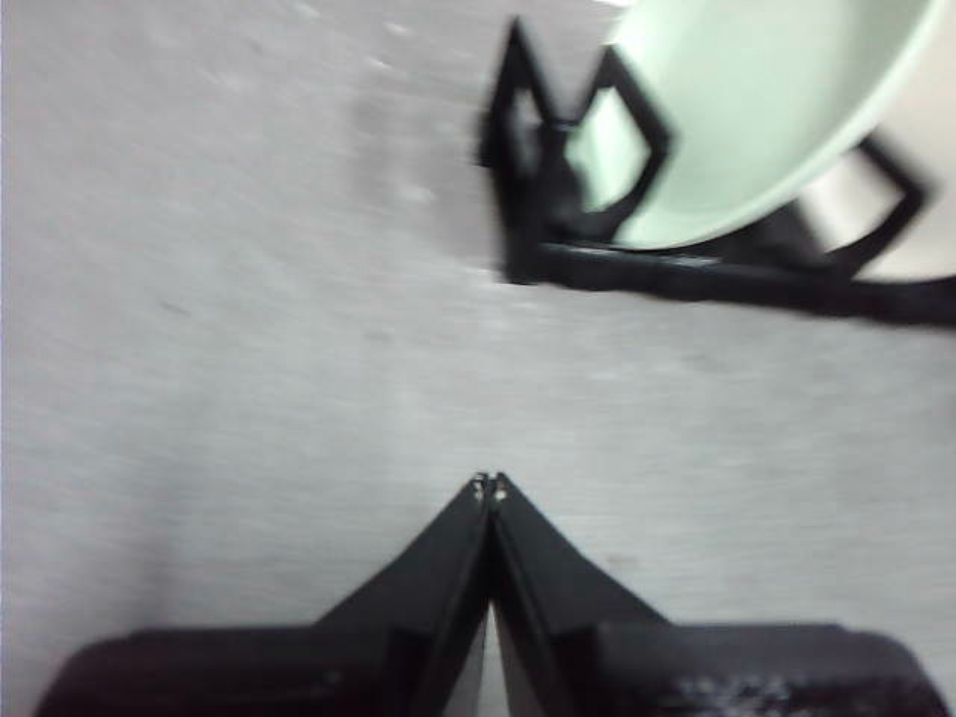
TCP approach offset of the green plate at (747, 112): 21.6 cm
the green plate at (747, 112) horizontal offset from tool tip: right by 11.8 cm
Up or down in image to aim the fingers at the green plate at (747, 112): up
